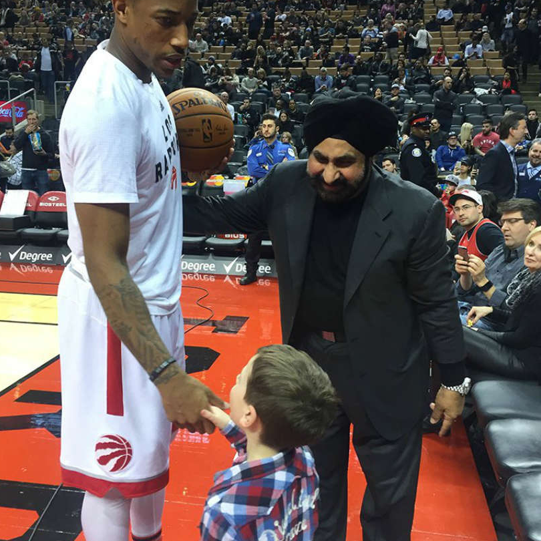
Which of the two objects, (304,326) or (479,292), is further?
(479,292)

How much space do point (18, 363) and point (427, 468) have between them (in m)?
3.00

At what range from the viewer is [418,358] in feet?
6.83

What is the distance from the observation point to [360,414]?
2.05m

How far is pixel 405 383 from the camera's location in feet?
6.73

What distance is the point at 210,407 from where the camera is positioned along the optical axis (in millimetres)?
1500

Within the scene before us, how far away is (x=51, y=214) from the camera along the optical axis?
8178mm

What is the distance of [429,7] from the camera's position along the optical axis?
18111 millimetres

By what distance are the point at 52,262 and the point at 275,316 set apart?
335cm

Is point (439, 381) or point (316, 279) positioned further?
point (439, 381)

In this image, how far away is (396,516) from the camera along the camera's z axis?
213 centimetres

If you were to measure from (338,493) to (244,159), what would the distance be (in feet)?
31.9

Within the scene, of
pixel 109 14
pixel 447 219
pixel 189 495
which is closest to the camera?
pixel 189 495

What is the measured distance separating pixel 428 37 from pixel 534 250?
13671 millimetres

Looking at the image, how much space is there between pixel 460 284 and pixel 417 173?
252 cm

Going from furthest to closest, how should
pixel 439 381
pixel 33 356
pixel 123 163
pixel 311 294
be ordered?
pixel 33 356 > pixel 439 381 > pixel 311 294 > pixel 123 163

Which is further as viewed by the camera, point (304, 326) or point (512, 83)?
point (512, 83)

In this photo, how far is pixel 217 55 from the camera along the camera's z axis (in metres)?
17.6

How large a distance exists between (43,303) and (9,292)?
23.0 inches

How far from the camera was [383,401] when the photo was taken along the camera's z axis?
2.02 metres

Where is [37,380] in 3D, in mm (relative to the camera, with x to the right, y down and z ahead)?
(-1602, 754, 4403)

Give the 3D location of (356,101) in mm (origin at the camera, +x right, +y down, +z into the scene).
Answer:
(244, -476, 1817)

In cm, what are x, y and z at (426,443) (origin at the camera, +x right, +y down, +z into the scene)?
(89, 99, 368)
